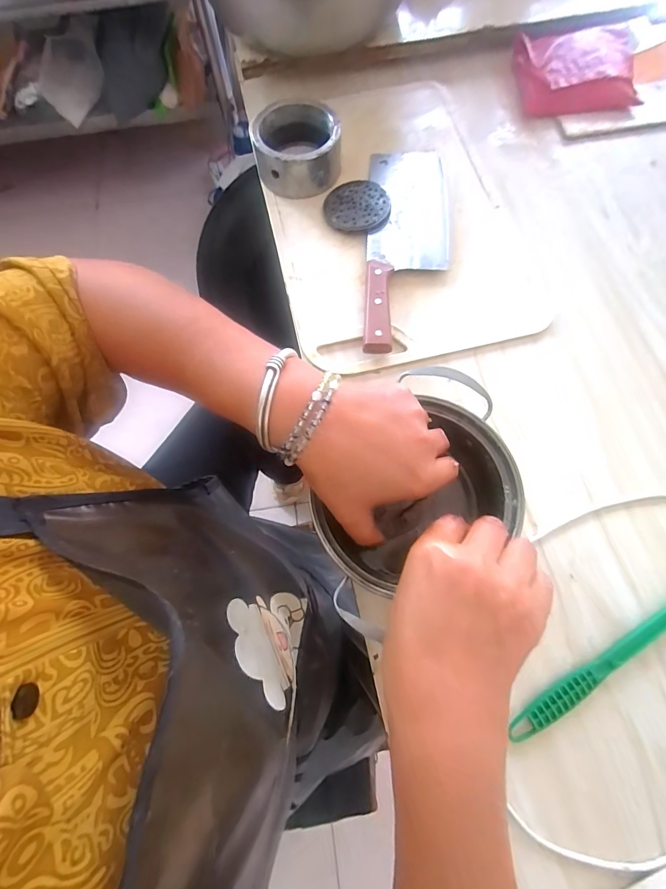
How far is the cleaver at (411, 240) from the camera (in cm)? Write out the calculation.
Endpoints: (398, 153), (390, 353)
True span ≈ 22.9 cm
Apparent span = √((398 - 390)² + (353 - 153)²) = 200 px
Focal length ≈ 390 px
Depth = focal length · true span / apparent span = 390 · 22.9 / 200 = 44.7 cm
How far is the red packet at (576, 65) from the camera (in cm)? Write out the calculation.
Endpoints: (513, 73), (633, 59)
True span ≈ 16.0 cm
Apparent span = √((633 - 513)² + (73 - 59)²) = 121 px
Depth = focal length · true span / apparent span = 390 · 16.0 / 121 = 51.6 cm
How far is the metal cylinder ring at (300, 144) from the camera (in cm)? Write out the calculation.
Endpoints: (295, 101), (295, 199)
True span ≈ 12.0 cm
Apparent span = 199 - 101 = 98 px
Depth = focal length · true span / apparent span = 390 · 12.0 / 98 = 47.8 cm
